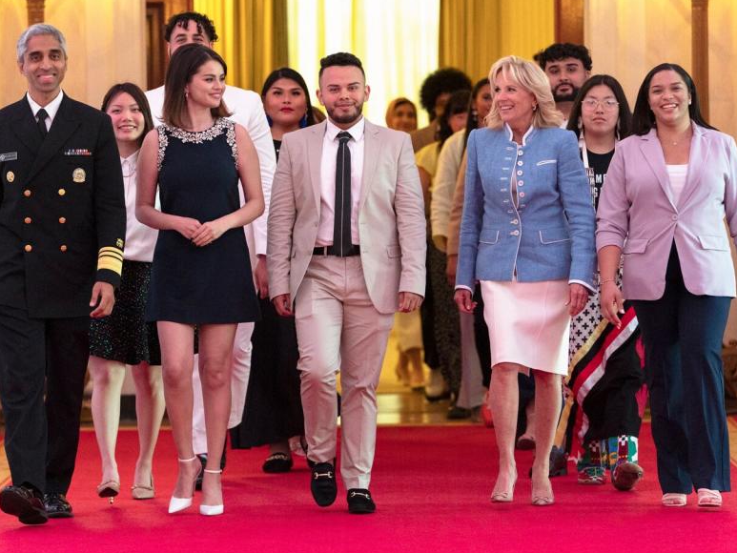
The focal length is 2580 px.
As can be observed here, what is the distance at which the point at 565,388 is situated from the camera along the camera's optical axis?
1033cm

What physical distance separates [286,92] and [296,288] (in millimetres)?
2263

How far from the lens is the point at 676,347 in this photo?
914cm

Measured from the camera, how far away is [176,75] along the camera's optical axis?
9008 millimetres

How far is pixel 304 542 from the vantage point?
8.12 m

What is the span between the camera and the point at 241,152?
357 inches

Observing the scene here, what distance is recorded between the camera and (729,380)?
45.4ft

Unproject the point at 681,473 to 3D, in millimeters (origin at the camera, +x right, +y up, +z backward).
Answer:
(1100, -692, -9069)

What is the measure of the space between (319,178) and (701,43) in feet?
16.4

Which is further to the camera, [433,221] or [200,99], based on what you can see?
[433,221]

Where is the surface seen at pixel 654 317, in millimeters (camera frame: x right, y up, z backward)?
(1010, -146, -9108)

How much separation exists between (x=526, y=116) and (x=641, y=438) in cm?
324

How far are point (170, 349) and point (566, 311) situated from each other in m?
1.45

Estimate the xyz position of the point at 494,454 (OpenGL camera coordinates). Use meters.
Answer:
(0.56, -0.79, -11.43)

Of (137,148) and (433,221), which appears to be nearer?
(137,148)

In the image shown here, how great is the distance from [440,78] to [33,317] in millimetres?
9046

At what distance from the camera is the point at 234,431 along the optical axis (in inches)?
438

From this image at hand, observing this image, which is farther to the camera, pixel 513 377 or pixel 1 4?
pixel 1 4

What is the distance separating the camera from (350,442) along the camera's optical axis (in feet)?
29.5

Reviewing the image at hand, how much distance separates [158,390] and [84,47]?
15.4 ft

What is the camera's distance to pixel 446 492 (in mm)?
9745
